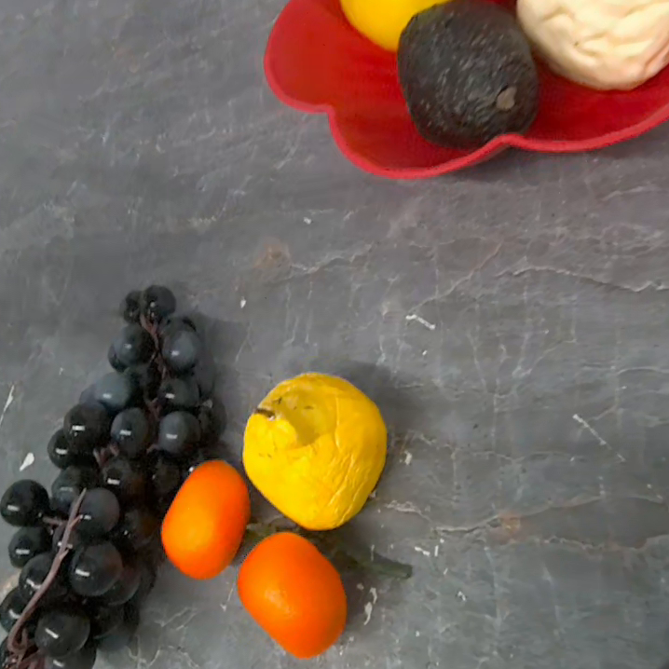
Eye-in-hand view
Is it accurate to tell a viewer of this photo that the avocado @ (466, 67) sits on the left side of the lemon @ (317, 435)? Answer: no
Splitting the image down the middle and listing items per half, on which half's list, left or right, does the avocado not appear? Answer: left
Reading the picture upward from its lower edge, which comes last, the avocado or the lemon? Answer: the avocado
